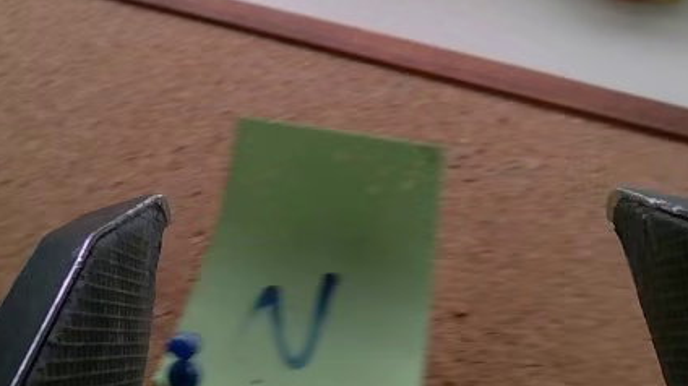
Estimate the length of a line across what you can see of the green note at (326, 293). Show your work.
Real span ≈ 5.3 cm
Endpoints: (203, 269), (427, 313)
Apparent span = √((427 - 203)² + (313 - 269)²) = 228 px
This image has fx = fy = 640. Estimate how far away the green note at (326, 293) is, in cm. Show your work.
Distance from the camera = focal length × real span / apparent span = 640 × 5.3 / 228 = 14.9 cm
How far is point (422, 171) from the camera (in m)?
0.148
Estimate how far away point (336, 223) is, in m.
0.149
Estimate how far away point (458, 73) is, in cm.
22.4
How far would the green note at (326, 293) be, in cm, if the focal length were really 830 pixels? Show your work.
Distance from the camera = focal length × real span / apparent span = 830 × 5.3 / 228 = 19.3 cm
